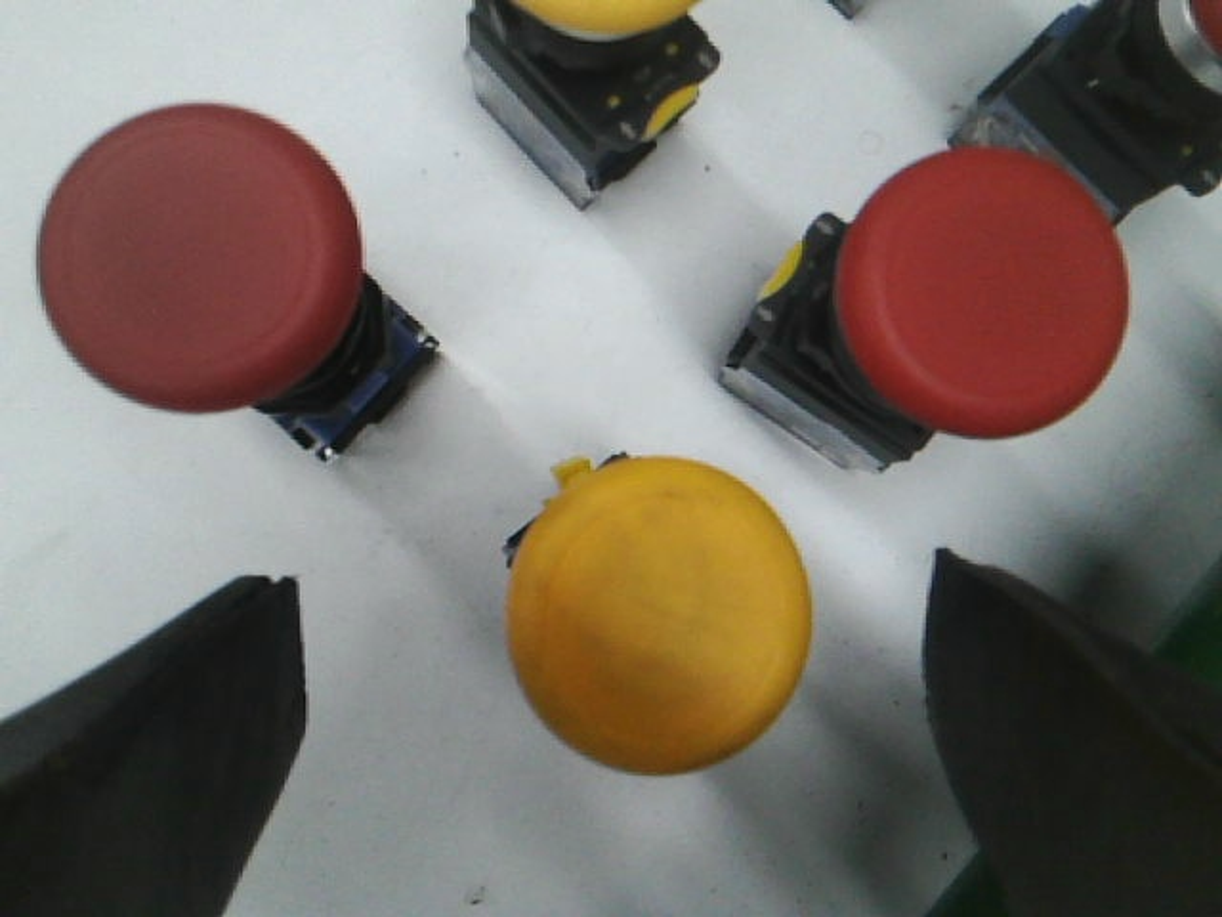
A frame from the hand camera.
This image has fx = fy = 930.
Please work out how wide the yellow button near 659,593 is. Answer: 3.7 centimeters
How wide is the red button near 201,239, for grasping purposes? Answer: Best guess: 3.7 centimeters.
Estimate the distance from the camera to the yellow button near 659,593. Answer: About 11.4 centimeters.
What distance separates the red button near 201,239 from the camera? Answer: Maybe 11.3 centimeters.
